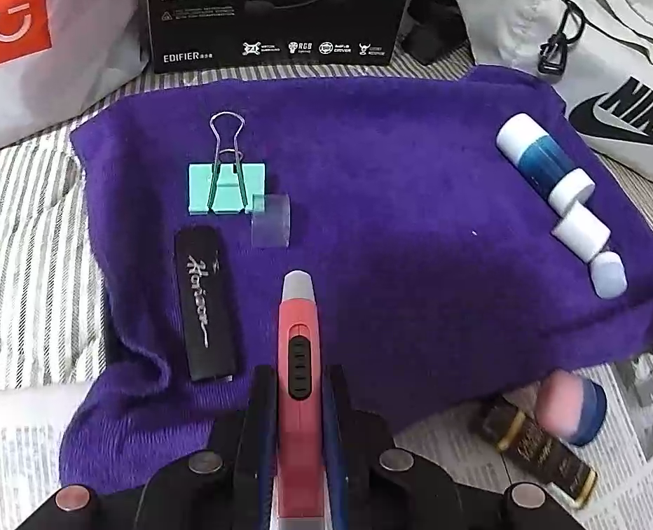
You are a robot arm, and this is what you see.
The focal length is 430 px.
Question: Is the spot at pixel <54, 149> less than 40cm out from the lens? (Y/N)
Answer: Y

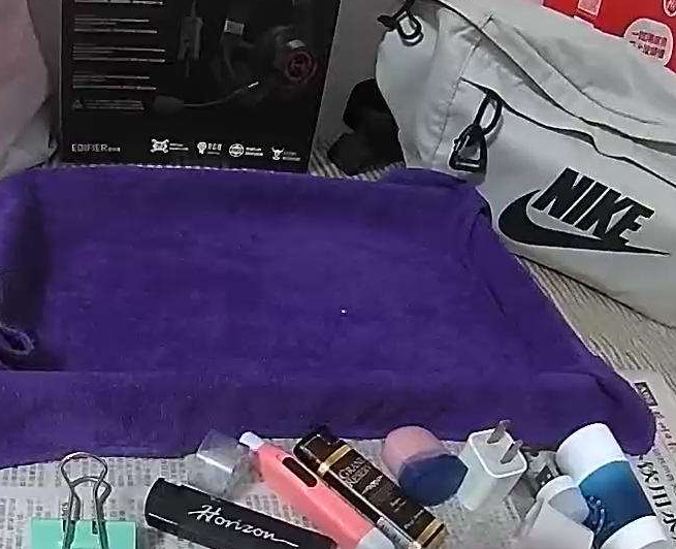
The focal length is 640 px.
Question: Is the spot at pixel <446, 183> less than 70cm out from the lens? (Y/N)
Answer: Y

